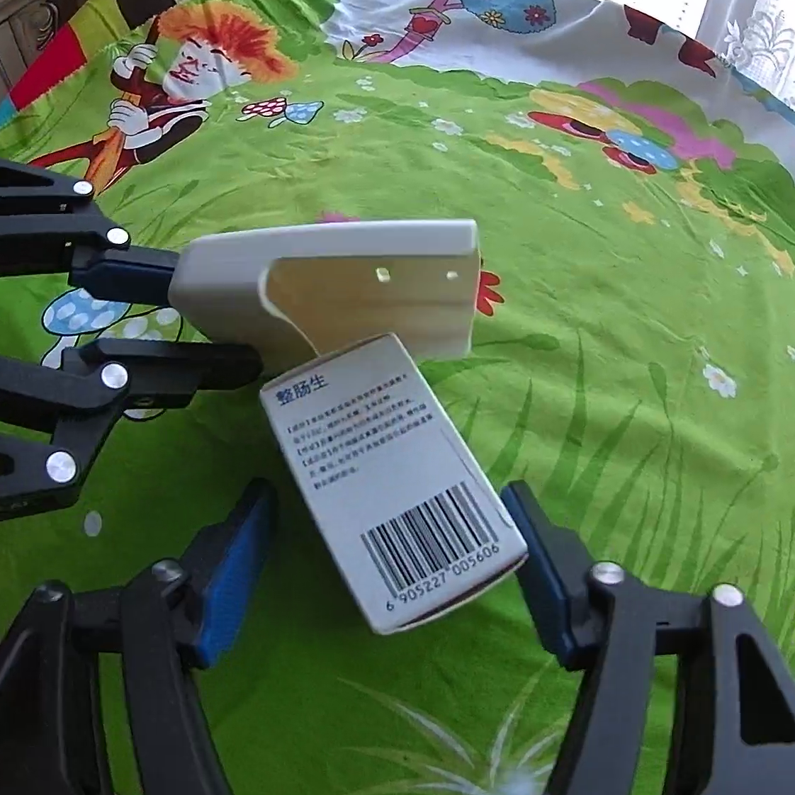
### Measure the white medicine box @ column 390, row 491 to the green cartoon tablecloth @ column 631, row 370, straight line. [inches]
4.6 inches.

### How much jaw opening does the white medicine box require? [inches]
1.5 inches.

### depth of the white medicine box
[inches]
3.8 inches.

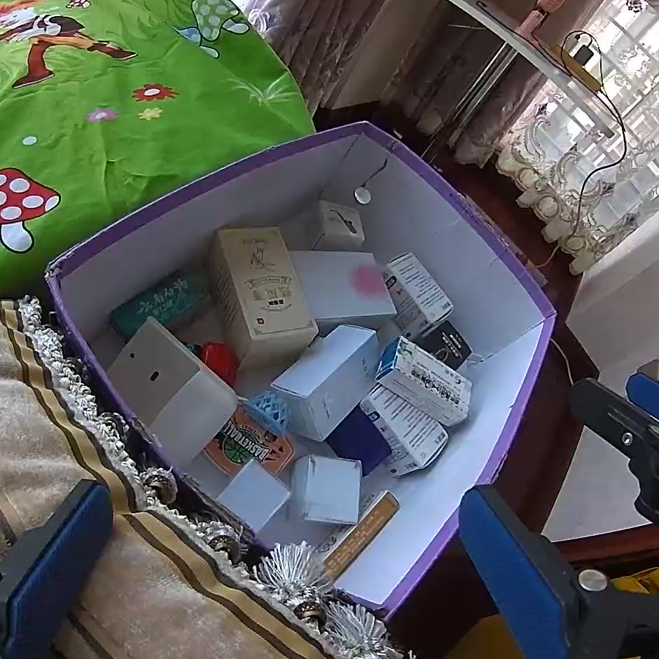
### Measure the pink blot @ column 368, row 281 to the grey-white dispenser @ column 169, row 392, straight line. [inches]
7.7 inches.

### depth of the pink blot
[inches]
14.3 inches.

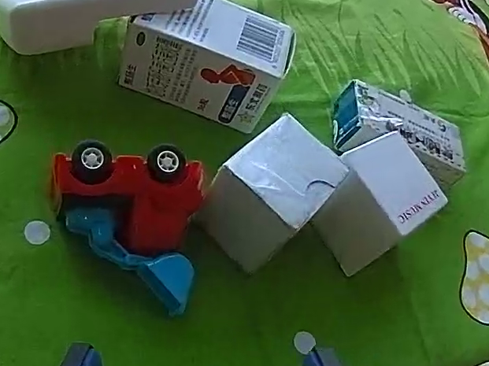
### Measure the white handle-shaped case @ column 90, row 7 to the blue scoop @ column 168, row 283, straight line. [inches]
4.4 inches.

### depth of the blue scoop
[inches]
6.5 inches.

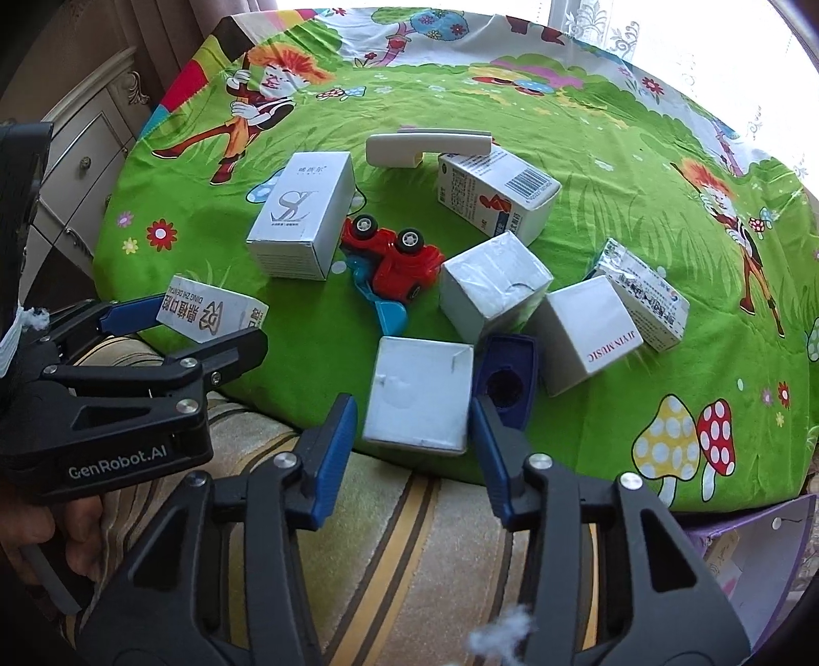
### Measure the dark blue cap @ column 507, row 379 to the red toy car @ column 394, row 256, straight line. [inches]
3.1 inches.

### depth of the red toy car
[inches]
6.0 inches.

